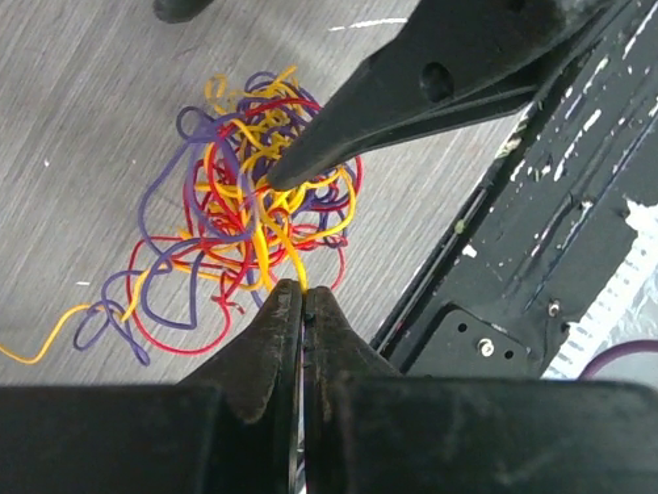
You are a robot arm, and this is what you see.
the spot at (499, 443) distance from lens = 0.033 m
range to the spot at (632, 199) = 0.371 m
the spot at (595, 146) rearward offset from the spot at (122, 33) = 0.072 m
